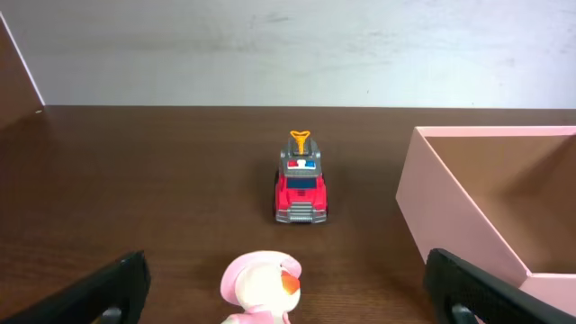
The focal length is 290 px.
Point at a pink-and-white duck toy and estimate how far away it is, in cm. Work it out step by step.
Location: (261, 283)
Endpoints: (220, 287), (299, 287)
Size in pixels = 299 − 220 = 79 px
Physical size ≈ 6.7 cm
Depth = focal length × physical size ÷ size in pixels = 290 × 6.7 ÷ 79 = 24.6 cm
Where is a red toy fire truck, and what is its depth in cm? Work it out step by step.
Location: (301, 199)
Endpoints: (301, 131), (301, 221)
Size in pixels = 221 − 131 = 90 px
Physical size ≈ 10.8 cm
Depth = focal length × physical size ÷ size in pixels = 290 × 10.8 ÷ 90 = 34.8 cm
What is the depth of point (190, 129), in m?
0.546
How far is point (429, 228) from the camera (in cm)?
28.7
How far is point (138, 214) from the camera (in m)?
0.357
